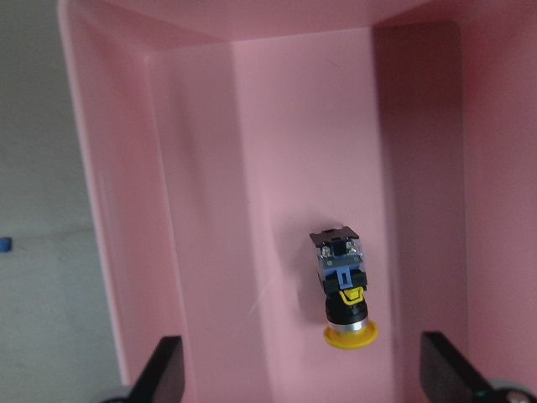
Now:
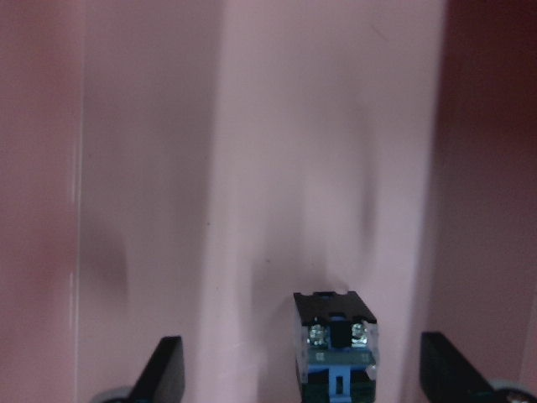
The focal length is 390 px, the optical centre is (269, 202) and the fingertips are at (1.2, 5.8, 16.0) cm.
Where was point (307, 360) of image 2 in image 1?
[322, 267]
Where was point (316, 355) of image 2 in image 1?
[327, 262]
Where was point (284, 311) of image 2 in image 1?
[305, 246]
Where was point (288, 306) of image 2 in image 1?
[307, 242]
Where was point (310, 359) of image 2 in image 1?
[324, 266]
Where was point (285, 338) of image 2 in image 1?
[309, 263]
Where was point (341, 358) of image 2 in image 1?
[342, 262]
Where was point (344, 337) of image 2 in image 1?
[341, 249]
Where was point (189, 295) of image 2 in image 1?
[244, 245]
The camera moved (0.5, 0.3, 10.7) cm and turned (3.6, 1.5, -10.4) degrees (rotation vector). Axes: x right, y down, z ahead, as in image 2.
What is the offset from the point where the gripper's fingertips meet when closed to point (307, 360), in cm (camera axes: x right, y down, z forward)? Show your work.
Same point in image 1: (322, 267)
Lens distortion: small
Without the rotation = (322, 267) rotated by (-3.6, -1.5, 10.4) degrees = (297, 300)
Shift in y = 300 - 360 = -60 px
Pixels from centre = 300 - 202 = 98 px
Depth = (focal length * move down - pixels from centre * move ahead) / shift = (390 * 0.3 - 98 * 10.7) / (-60) = (117 - 1048.6) / (-60) = -931.6 / (-60) = 15.5 cm
Right of the camera = (x - centre x) * depth / focal length = (307 - 269) * 15.5 / 390 = 1.5 cm
Down from the camera = (y - centre y) * depth / focal length = (360 - 202) * 15.5 / 390 = 6.3 cm
Offset = (right, down, depth) - fingertips = (1.5, 6.3, 15.5) - (1.2, 5.8, 16.0) = (0.3, 0.5, -0.5) cm
Between the fingers? yes
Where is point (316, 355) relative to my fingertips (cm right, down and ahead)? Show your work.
Same point in image 1: (327, 262)
Lens distortion: small
Without the rotation = (327, 262) rotated by (-3.6, -1.5, 10.4) degrees = (303, 296)
Shift in y = 296 - 355 = -59 px
Pixels from centre = 296 - 202 = 94 px
Depth = (focal length * move down - pixels from centre * move ahead) / shift = (390 * 0.3 - 94 * 10.7) / (-59) = (117 - 1005.8) / (-59) = -888.8 / (-59) = 15.1 cm
Right of the camera = (x - centre x) * depth / focal length = (316 - 269) * 15.1 / 390 = 1.8 cm
Down from the camera = (y - centre y) * depth / focal length = (355 - 202) * 15.1 / 390 = 5.9 cm
Offset = (right, down, depth) - fingertips = (1.8, 5.9, 15.1) - (1.2, 5.8, 16.0) = (0.6, 0.1, -0.9) cm
Between the fingers? yes
